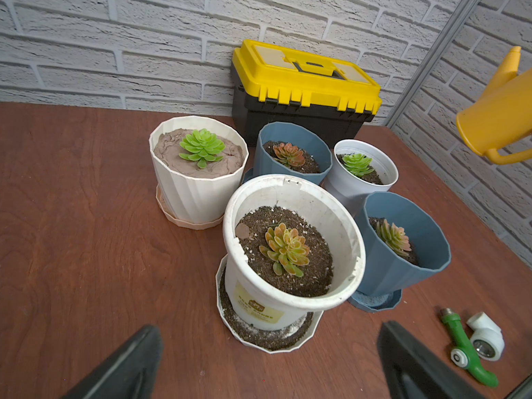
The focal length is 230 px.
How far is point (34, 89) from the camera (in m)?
0.49
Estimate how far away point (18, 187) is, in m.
0.35
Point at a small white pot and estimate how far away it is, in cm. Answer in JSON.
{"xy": [268, 188], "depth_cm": 30.9}
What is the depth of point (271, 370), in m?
0.29
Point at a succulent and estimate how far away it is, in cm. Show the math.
Location: (289, 252)
Endpoints: (275, 273), (295, 228)
Apparent span = sqrt((295 - 275)^2 + (273 - 228)^2) = 49 px
Actual span: about 5.7 cm
Distance from the camera = focal length * actual span / apparent span = 230 * 5.7 / 49 = 26.8 cm
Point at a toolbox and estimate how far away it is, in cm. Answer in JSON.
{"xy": [316, 92], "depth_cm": 51.3}
